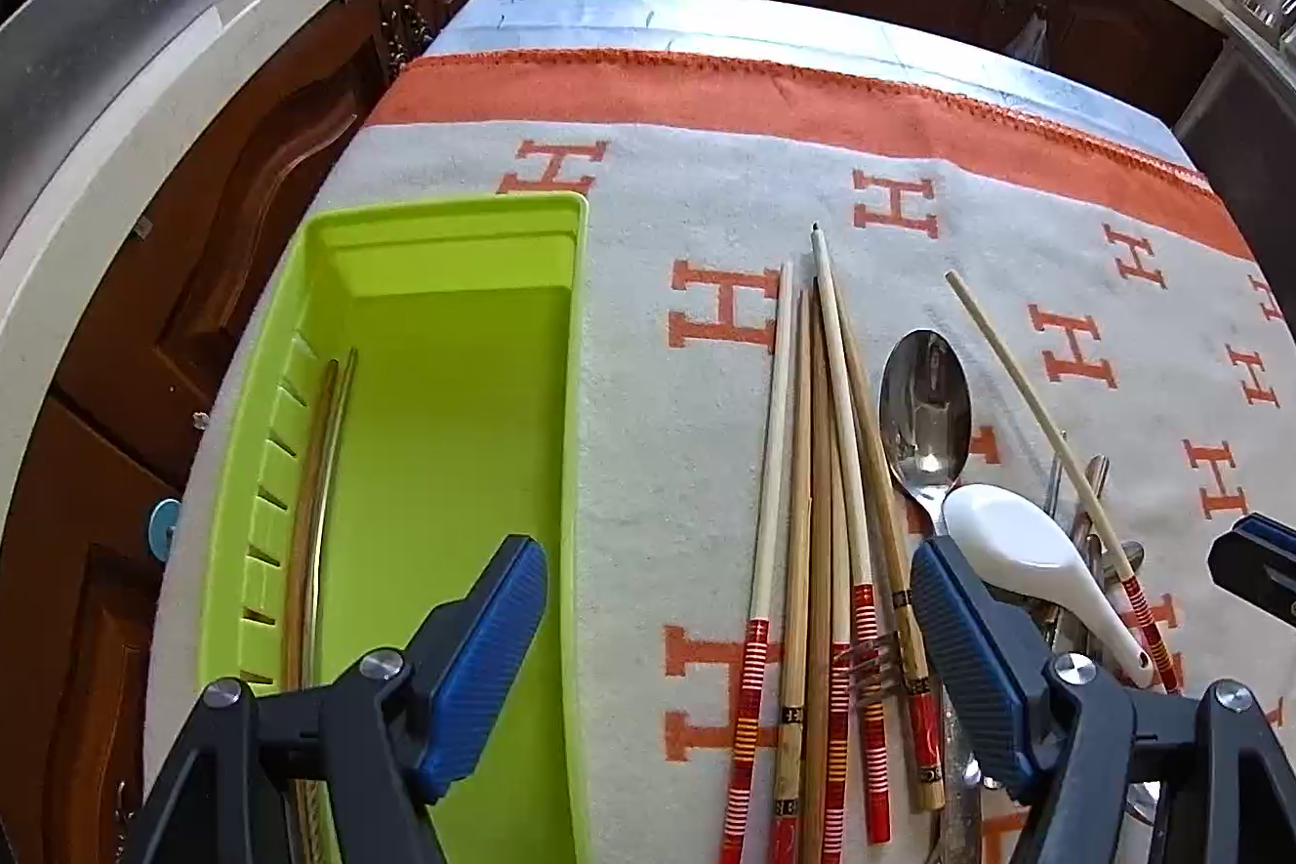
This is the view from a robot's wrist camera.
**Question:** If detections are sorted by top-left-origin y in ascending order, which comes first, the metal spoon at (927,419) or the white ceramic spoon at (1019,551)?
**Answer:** the metal spoon

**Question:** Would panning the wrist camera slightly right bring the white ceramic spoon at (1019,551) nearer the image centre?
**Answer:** yes

